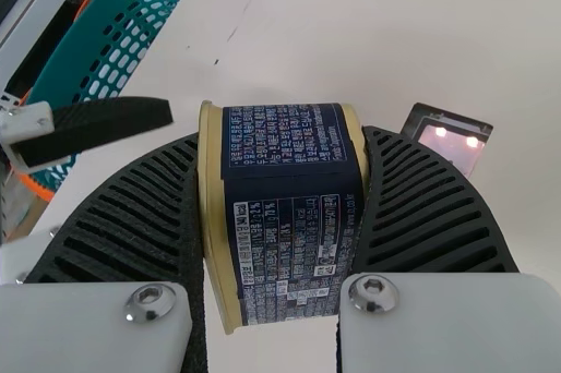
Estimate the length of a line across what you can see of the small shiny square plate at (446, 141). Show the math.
Real size ≈ 6.1 cm
Edges: (408, 114), (480, 151)
Apparent size = sqrt((480 - 408)^2 + (151 - 114)^2) = 81 px
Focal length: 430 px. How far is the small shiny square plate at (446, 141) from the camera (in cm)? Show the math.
Depth = focal length * real size / apparent size = 430 * 6.1 / 81 = 32.4 cm
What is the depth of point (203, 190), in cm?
10.3
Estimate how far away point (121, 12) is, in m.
0.792
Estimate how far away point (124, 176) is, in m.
0.100
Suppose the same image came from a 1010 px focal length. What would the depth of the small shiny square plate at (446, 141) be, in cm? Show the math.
Depth = focal length * real size / apparent size = 1010 * 6.1 / 81 = 76.1 cm
